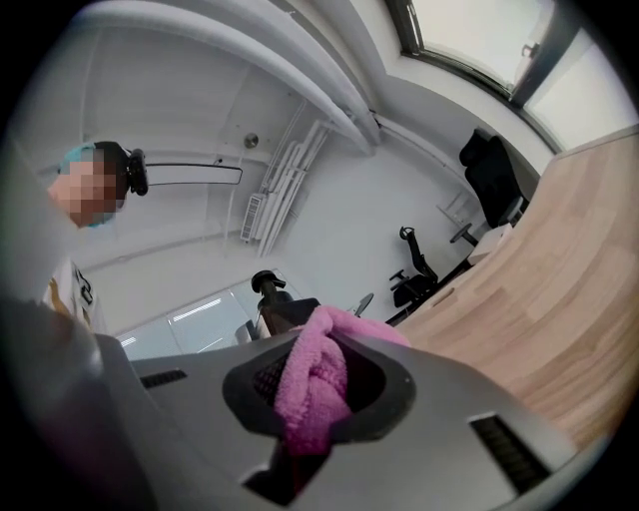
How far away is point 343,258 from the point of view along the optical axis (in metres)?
2.439

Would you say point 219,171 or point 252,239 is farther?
point 252,239

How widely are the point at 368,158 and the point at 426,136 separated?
0.854 metres

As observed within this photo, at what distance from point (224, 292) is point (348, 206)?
7.822 feet

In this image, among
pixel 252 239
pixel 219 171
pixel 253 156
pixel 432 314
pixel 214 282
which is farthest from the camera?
pixel 252 239

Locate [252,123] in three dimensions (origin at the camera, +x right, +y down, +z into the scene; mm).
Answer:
(-968, -1787, 1530)

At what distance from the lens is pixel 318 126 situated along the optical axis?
1.658m

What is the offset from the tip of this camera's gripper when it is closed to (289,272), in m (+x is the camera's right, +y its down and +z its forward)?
(-0.724, 0.314, 3.000)

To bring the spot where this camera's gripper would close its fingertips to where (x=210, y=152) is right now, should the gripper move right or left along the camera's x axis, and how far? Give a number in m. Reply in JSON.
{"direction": "left", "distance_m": 1.446}

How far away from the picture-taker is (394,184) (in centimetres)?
176.8

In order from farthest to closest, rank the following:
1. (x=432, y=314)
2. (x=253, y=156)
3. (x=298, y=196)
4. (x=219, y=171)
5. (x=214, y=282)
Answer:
(x=298, y=196), (x=214, y=282), (x=253, y=156), (x=219, y=171), (x=432, y=314)

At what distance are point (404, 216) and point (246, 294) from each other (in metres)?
2.685

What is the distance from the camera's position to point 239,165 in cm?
166.0

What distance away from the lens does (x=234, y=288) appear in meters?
2.271

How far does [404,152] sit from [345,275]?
2.017 m

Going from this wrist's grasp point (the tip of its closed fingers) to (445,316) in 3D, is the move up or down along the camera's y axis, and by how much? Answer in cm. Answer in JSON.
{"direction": "down", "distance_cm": 12.6}

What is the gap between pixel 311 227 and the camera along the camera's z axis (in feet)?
8.750

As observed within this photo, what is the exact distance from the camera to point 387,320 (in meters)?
2.220

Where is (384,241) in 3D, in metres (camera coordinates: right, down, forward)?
(0.853, -0.203, 2.020)

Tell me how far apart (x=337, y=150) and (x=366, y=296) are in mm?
2222

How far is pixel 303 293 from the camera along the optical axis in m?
2.906

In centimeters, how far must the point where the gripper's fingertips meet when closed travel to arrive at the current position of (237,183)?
205.7

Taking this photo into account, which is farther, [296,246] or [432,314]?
[296,246]

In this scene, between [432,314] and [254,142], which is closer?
[432,314]

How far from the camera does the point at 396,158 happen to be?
1.656 meters

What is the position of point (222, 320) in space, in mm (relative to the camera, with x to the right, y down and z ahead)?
(-1462, 940, 1828)

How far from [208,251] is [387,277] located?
3.149 m
